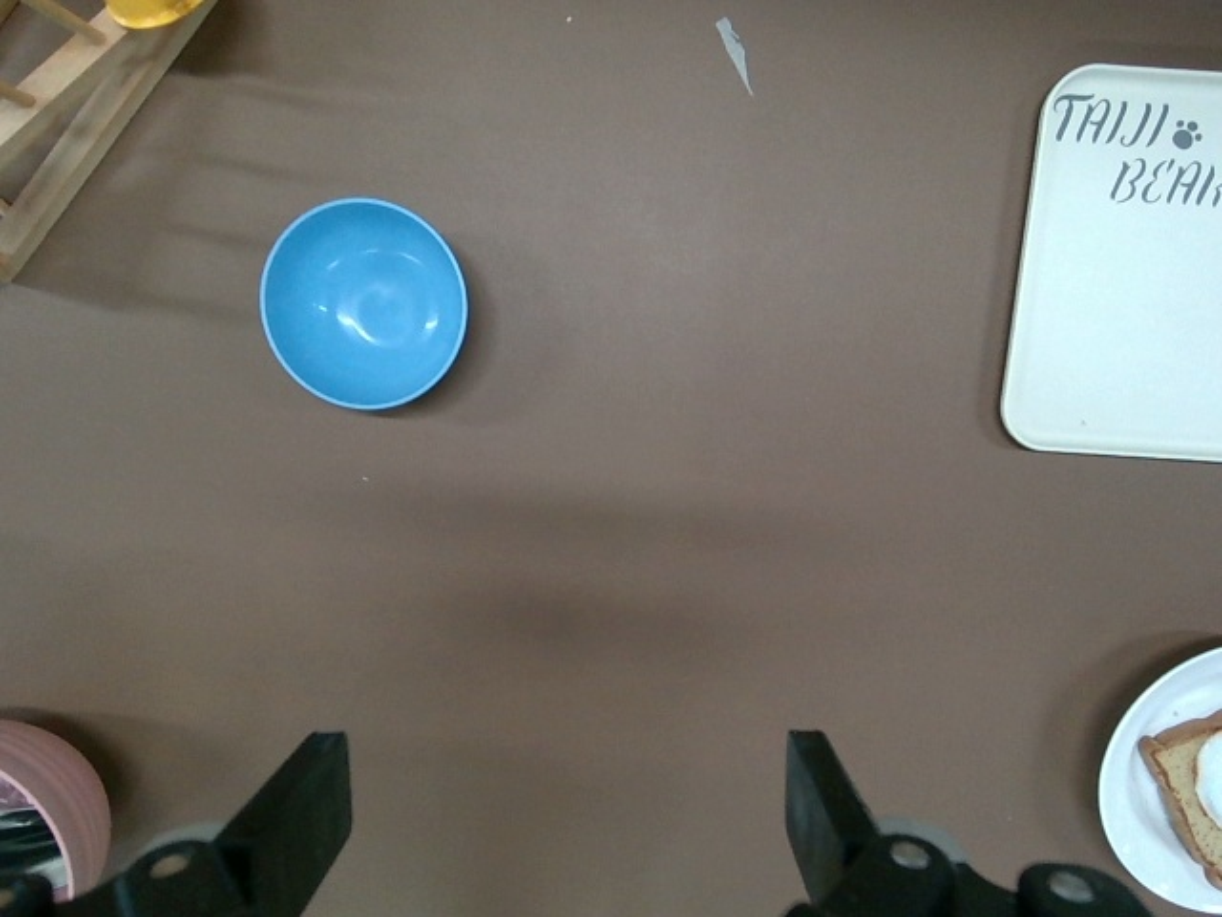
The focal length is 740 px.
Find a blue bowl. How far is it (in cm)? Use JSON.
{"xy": [363, 295], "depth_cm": 51.1}
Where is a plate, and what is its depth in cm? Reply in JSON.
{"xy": [1114, 373], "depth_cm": 53.4}
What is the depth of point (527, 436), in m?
0.542
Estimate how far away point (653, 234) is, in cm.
52.1
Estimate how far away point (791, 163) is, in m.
0.515
